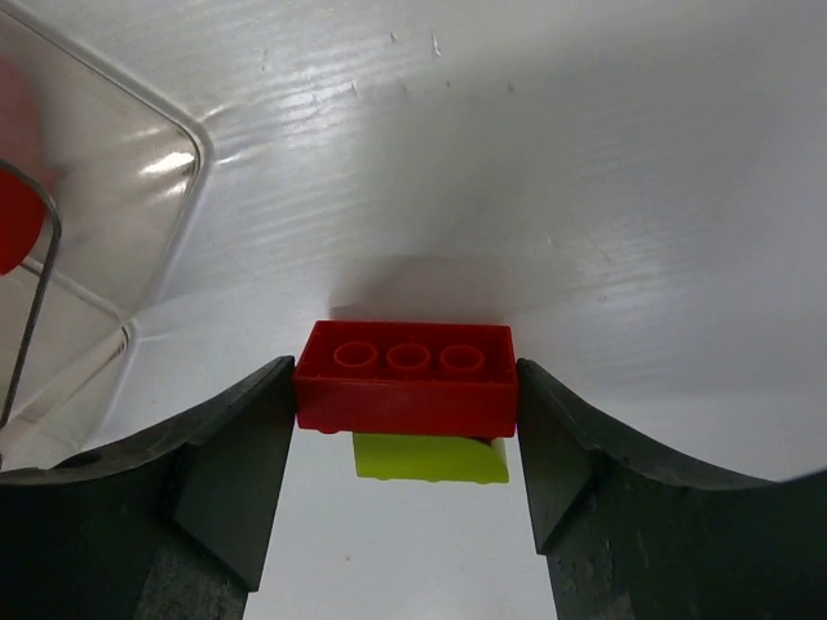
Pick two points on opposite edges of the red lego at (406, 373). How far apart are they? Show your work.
True span ≈ 3.4 cm
Endpoints: (404, 432), (408, 323)
Span in pixels = √((408 - 404)² + (432 - 323)²) = 109 px
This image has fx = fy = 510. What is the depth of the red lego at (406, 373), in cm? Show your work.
Distance = focal length · true span / span in pixels = 510 · 3.4 / 109 = 15.9 cm
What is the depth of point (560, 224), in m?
0.150
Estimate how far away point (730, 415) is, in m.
0.177
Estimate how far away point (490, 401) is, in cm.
13.8
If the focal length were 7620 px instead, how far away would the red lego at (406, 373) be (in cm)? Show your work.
Distance = focal length · true span / span in pixels = 7620 · 3.4 / 109 = 237.7 cm
